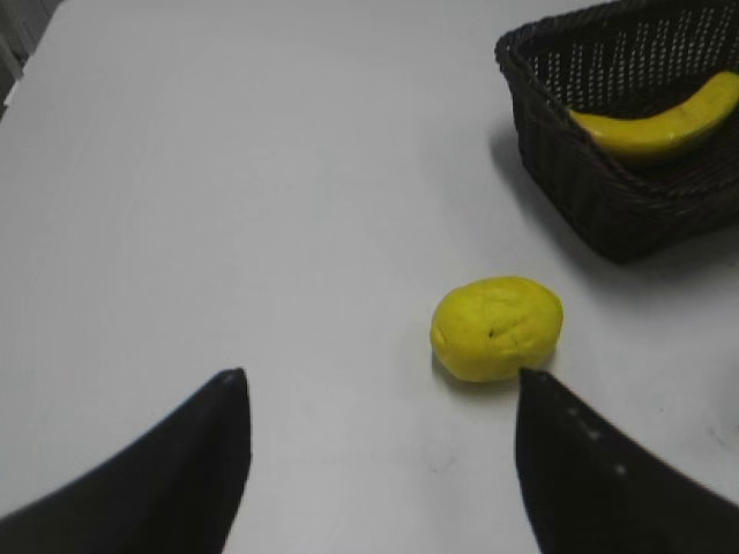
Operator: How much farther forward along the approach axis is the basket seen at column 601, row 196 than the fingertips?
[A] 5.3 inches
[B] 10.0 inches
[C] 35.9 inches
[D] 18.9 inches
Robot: B
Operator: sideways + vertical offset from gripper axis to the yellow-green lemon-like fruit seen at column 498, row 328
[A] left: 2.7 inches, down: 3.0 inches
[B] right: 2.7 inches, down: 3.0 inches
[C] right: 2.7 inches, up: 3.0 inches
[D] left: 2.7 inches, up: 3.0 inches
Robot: B
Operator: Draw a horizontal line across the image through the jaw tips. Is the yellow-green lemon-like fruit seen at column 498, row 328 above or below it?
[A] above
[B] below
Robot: A
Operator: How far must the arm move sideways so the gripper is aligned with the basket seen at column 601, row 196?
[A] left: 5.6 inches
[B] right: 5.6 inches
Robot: B
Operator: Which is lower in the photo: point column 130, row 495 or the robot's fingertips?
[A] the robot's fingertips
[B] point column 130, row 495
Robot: B
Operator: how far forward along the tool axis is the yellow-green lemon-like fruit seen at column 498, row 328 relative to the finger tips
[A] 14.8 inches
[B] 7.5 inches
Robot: B
